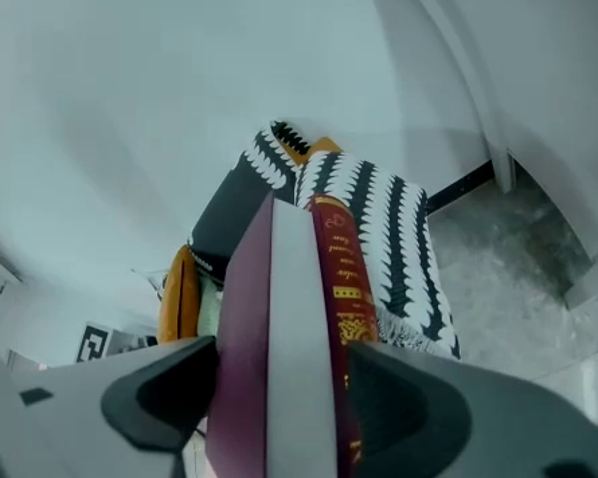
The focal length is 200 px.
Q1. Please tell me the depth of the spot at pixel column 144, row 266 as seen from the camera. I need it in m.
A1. 0.984 meters.

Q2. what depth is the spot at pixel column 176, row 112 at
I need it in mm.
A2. 384 millimeters.

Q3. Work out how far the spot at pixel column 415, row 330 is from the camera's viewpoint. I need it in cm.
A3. 19.5 centimeters.

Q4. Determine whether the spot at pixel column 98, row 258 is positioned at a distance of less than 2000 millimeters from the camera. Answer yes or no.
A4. Yes.

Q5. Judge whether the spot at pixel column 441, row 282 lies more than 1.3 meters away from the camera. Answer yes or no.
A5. No.

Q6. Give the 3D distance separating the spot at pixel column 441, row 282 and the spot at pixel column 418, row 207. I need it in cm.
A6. 39.4 centimeters.

